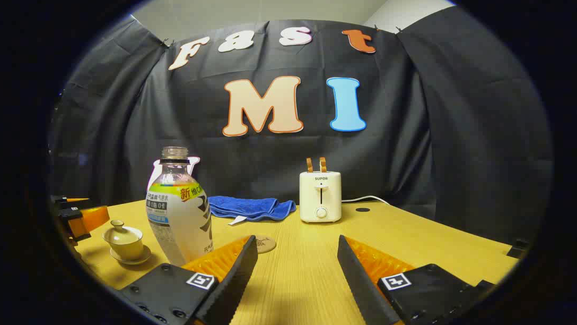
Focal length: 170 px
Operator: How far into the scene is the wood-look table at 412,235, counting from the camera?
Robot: About 29.4 cm from the camera.
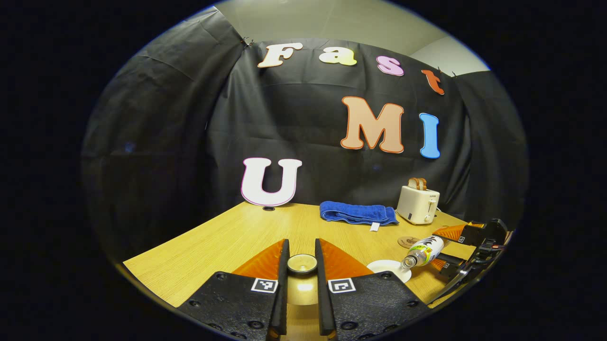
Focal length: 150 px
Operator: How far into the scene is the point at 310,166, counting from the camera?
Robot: About 75.6 cm from the camera.
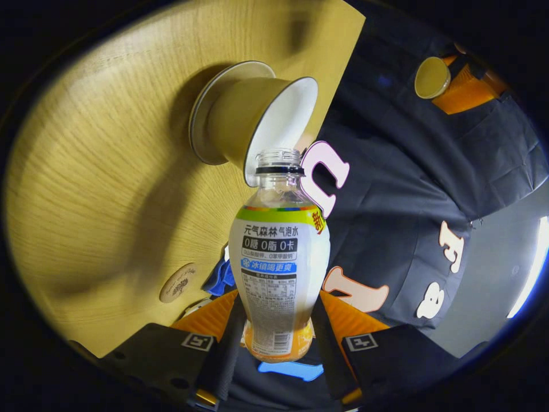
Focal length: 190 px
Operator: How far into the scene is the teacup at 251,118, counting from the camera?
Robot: About 9.6 cm from the camera.
